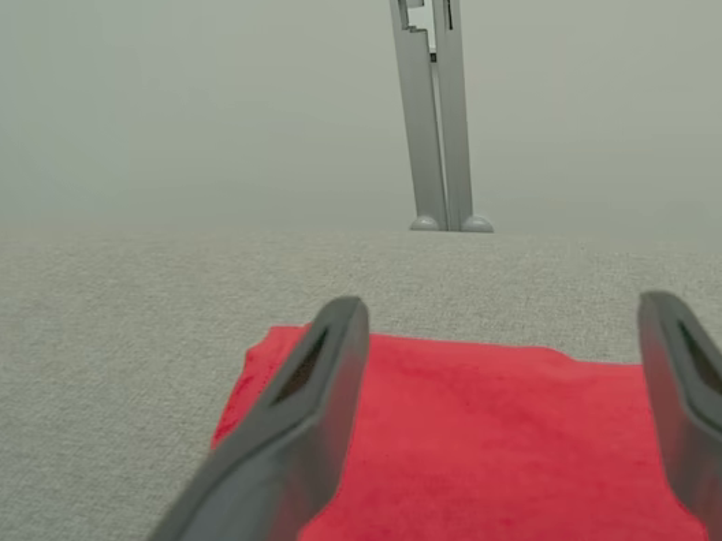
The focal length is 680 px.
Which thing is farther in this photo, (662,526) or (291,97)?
(291,97)

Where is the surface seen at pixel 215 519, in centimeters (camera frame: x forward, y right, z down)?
(7.4, -1.5, 2.6)

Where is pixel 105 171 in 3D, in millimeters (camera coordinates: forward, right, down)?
(1005, -347, -137)

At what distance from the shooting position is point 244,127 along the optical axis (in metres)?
0.898

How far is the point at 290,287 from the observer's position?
450 mm

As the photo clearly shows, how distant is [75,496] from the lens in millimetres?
311

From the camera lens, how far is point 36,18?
0.923m

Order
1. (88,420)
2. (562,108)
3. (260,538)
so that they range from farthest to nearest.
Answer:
(562,108) → (88,420) → (260,538)

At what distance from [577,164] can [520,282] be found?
1.324 feet

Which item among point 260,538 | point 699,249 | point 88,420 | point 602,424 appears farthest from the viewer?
point 699,249

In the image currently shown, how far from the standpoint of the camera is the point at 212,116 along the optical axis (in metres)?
0.906

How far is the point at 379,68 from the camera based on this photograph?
798 mm

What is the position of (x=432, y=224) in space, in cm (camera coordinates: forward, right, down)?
(87.0, 9.4, -5.8)

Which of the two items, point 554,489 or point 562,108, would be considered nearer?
point 554,489

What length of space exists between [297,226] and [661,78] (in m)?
0.487

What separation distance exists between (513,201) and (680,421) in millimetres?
757

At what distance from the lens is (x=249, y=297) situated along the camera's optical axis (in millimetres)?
442

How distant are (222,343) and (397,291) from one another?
0.346ft

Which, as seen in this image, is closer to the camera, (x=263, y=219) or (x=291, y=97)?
(x=291, y=97)

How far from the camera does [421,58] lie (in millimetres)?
773

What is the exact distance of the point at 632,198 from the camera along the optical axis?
0.760 meters

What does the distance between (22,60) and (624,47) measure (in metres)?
0.770

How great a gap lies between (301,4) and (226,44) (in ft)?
0.369
